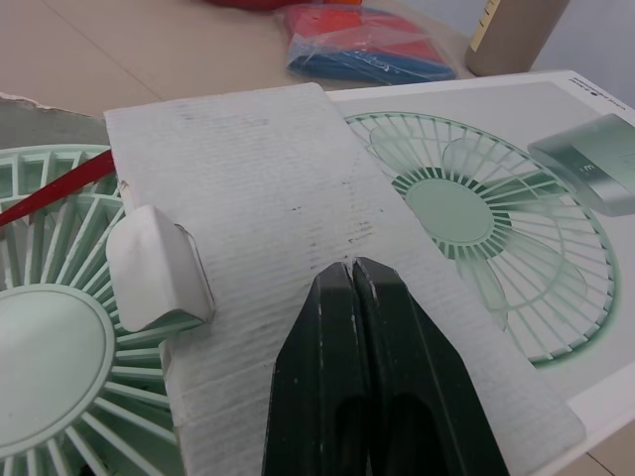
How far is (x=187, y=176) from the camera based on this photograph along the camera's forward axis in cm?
11.7

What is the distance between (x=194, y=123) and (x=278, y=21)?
352 millimetres

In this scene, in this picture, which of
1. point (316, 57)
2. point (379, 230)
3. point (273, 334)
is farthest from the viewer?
point (316, 57)

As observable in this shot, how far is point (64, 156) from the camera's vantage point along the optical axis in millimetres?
119

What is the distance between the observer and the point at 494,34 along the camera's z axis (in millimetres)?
388

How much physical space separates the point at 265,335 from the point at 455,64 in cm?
43.5

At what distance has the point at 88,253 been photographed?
0.342ft

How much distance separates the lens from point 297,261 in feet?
0.352

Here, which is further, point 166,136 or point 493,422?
point 166,136

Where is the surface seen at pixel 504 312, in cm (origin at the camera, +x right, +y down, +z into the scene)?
(5.1, 2.1, 10.6)

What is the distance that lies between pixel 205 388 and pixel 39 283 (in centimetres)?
5.3

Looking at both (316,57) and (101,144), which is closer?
(101,144)

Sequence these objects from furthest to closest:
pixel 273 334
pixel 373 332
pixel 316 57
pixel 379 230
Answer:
1. pixel 316 57
2. pixel 379 230
3. pixel 273 334
4. pixel 373 332

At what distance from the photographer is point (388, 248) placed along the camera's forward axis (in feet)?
0.374

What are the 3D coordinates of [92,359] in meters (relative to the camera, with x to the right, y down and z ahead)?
(-0.048, 0.026, 0.083)

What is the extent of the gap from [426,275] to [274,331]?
4.5 centimetres

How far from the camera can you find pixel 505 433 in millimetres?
84

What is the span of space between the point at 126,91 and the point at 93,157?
0.678 feet

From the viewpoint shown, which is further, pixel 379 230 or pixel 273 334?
pixel 379 230

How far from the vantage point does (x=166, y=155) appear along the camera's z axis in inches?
4.73

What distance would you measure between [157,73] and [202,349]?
11.78 inches

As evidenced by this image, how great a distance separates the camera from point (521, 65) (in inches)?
15.43

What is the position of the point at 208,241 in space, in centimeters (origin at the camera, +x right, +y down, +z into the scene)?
(-2.9, 0.1, 10.4)
